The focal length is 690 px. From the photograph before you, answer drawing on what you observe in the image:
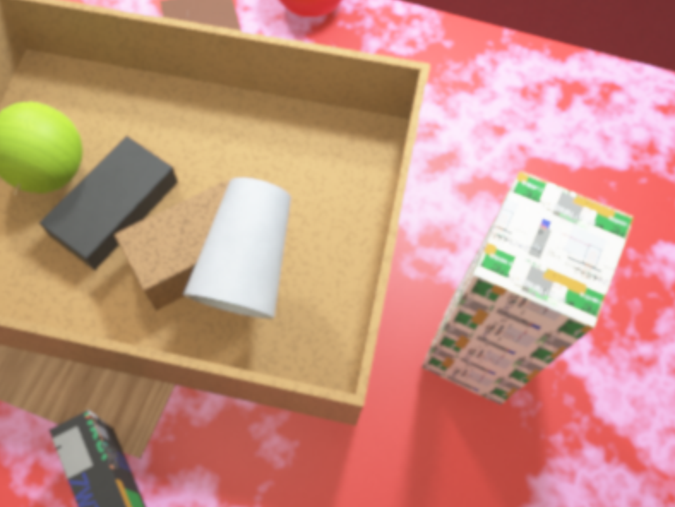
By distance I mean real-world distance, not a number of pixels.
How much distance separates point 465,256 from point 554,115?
176mm

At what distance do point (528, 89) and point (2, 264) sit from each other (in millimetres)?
513

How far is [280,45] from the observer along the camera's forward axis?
0.602m

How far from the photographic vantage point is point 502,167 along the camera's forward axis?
0.645m

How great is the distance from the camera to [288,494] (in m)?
0.517

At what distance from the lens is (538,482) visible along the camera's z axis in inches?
20.84

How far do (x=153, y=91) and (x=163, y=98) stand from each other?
0.013 metres

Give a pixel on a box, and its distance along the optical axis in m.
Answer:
[528,288], 0.383 m

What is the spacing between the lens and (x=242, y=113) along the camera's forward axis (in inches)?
25.81

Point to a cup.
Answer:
(244, 250)

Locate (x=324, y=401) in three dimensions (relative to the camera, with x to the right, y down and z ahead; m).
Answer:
(-0.009, 0.105, 0.485)

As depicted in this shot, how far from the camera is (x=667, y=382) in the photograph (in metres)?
0.566

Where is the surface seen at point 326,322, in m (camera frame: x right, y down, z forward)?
(-0.009, 0.058, 0.572)

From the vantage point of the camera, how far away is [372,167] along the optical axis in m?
0.636

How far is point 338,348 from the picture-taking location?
22.19 inches
